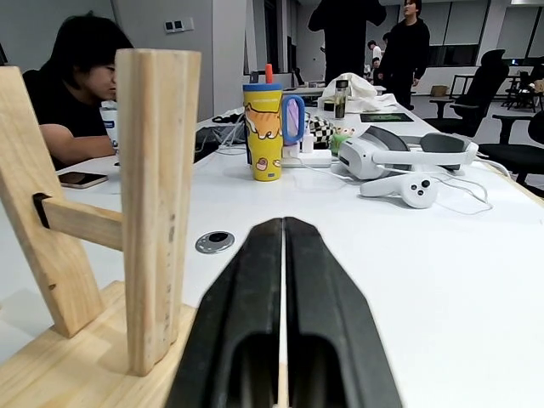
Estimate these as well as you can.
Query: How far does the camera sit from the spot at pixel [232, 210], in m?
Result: about 0.424 m
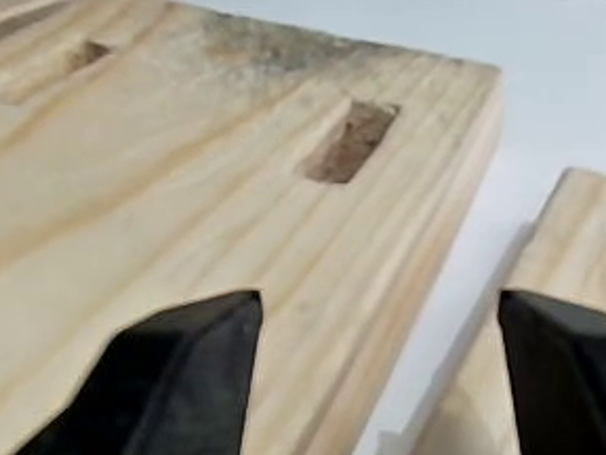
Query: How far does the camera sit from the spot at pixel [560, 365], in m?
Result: about 0.073 m
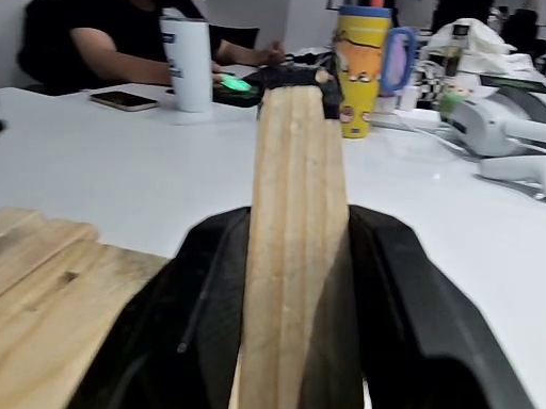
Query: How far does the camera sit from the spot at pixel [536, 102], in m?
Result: about 0.469 m
